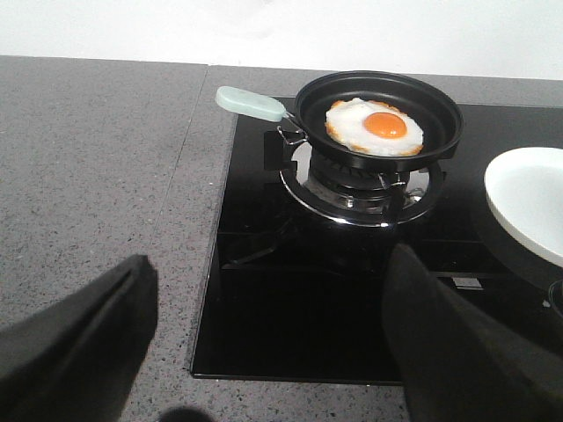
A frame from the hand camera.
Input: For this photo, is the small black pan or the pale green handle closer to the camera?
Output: pale green handle
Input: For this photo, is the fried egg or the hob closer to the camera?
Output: hob
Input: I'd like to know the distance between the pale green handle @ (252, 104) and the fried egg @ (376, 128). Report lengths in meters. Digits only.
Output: 0.125
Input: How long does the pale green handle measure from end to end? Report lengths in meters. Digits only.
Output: 0.069
